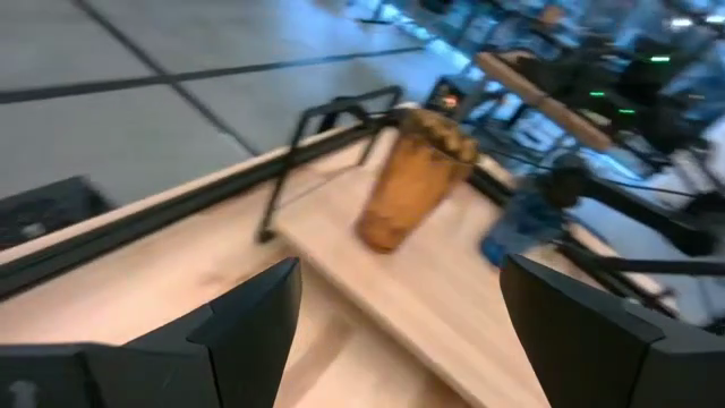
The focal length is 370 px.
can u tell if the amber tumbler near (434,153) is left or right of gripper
Right for the amber tumbler near (434,153).

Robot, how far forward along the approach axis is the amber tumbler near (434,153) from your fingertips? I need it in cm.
Roughly 24.4cm.

